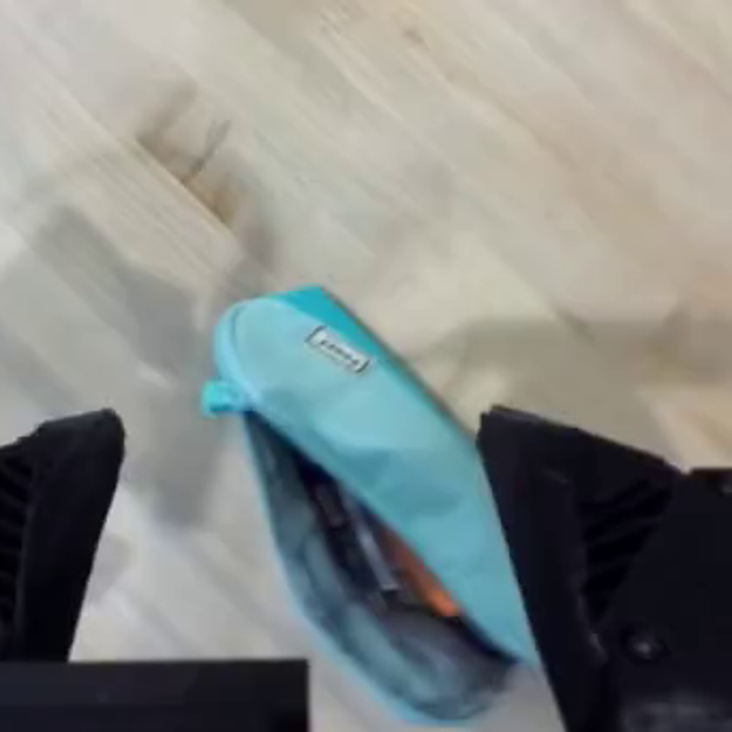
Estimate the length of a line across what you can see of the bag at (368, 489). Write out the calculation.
Real size ~ 22.6 cm
Edges: (275, 295), (477, 714)
Apparent size = sqrt((477 - 275)**2 + (714 - 295)**2) = 465 px
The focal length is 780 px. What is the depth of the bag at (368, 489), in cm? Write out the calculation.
Depth = focal length * real size / apparent size = 780 * 22.6 / 465 = 37.9 cm
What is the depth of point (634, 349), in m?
0.41
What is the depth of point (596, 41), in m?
0.41
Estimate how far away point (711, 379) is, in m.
0.40
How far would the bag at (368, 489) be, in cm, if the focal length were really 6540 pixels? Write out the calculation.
Depth = focal length * real size / apparent size = 6540 * 22.6 / 465 = 317.9 cm
